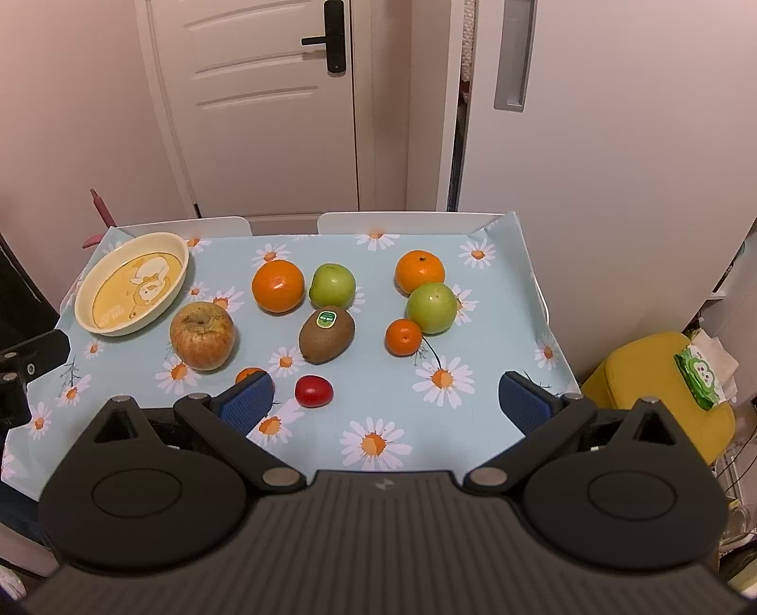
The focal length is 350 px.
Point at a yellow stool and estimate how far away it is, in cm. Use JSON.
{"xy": [642, 368], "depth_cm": 69.0}
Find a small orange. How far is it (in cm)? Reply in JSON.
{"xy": [277, 283], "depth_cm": 38.0}
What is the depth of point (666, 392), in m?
0.630
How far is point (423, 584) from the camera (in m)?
0.034
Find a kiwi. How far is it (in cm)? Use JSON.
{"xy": [327, 334], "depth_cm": 34.3}
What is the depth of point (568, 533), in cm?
3.8
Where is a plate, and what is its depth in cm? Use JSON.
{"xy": [132, 285], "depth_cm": 43.2}
